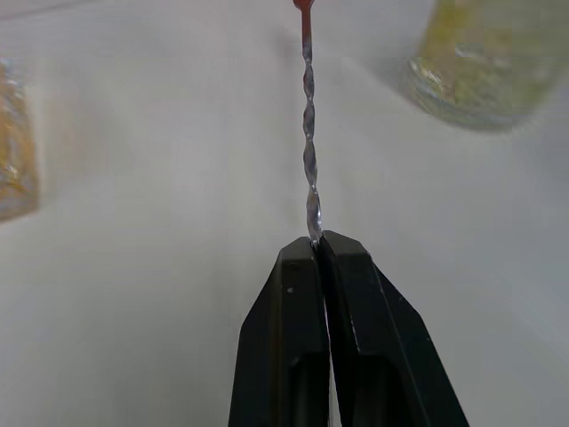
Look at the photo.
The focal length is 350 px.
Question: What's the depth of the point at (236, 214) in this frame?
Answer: 149mm.

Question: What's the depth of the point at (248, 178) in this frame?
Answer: 160mm.

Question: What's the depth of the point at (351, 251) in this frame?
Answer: 77mm.

